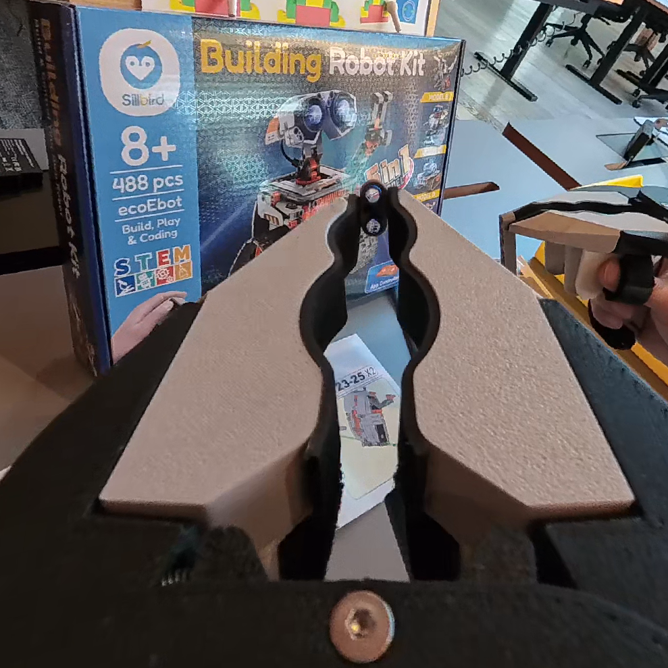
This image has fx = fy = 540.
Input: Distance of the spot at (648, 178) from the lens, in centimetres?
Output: 104.0
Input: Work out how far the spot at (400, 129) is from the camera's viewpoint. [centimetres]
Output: 42.0
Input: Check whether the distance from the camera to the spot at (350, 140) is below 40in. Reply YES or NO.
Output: YES.
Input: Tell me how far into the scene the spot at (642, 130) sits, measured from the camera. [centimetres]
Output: 106.6
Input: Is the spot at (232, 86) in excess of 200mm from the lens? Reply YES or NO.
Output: YES.
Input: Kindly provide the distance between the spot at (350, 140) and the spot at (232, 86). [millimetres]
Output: 108
